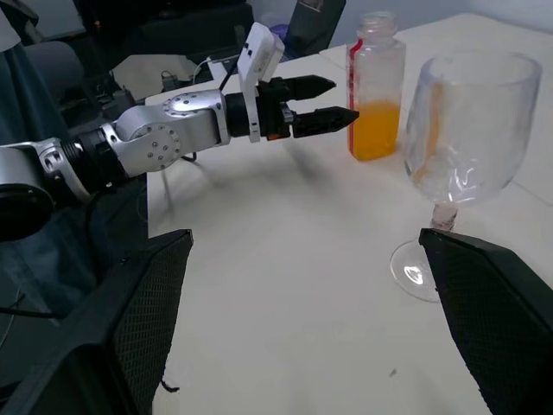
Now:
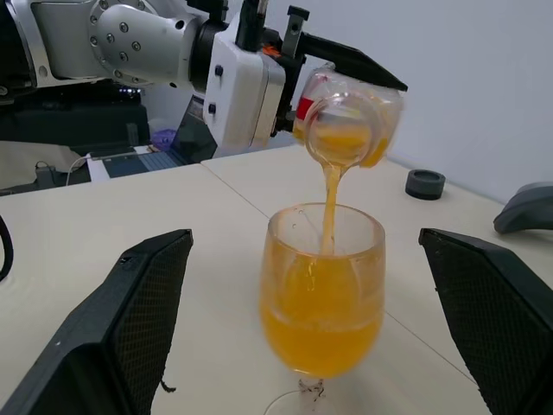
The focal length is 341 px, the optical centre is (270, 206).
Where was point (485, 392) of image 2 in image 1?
on the gripper
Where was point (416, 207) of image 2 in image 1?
out of view
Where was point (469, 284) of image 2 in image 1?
on the gripper
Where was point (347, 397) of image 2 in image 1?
hidden
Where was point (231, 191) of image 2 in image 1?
hidden
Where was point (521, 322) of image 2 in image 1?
on the gripper
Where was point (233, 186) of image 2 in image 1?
hidden
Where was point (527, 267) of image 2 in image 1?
on the gripper
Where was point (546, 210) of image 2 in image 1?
out of view
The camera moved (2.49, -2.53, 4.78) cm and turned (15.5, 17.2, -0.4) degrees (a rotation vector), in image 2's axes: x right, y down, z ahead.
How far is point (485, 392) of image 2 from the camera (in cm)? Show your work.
Match in image 1: it moves with the camera, so can't triangulate
Depth by eye ≈ 7.2 cm
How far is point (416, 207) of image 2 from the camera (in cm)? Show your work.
Match in image 1: out of view, so can't triangulate
Depth by eye ≈ 56.3 cm
